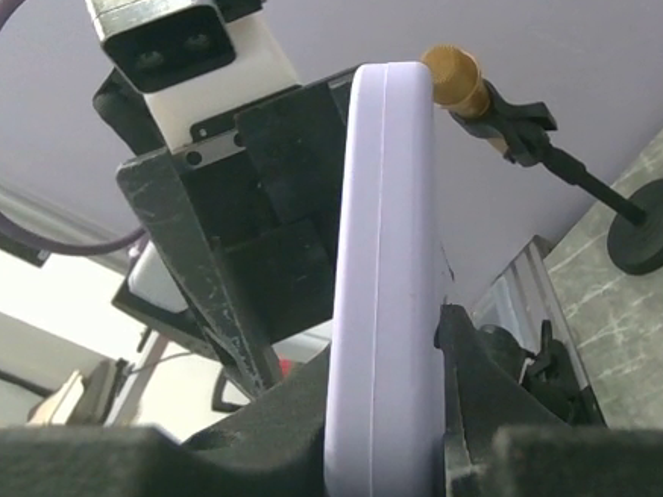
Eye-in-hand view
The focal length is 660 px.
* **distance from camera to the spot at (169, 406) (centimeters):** 294.4
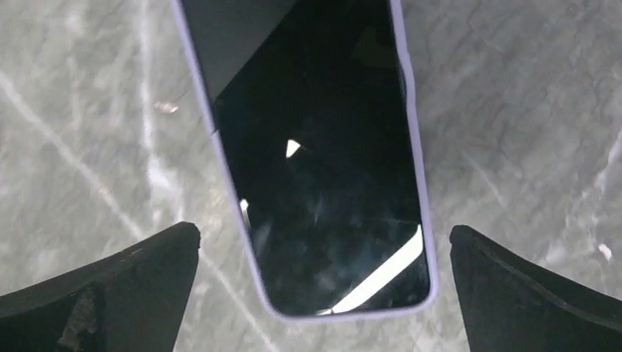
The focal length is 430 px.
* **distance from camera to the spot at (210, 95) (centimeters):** 15.8
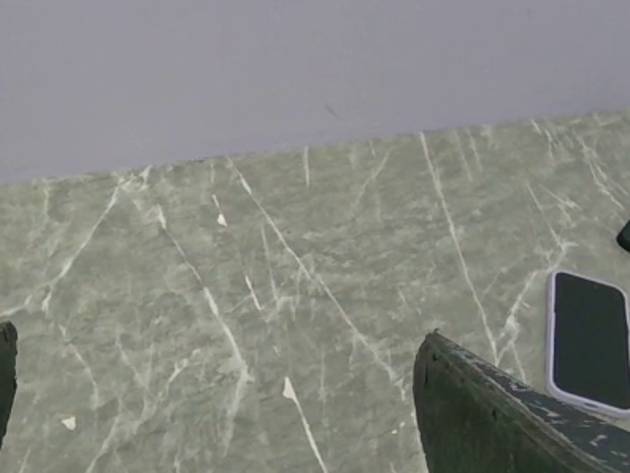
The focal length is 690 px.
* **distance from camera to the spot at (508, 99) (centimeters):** 85.8
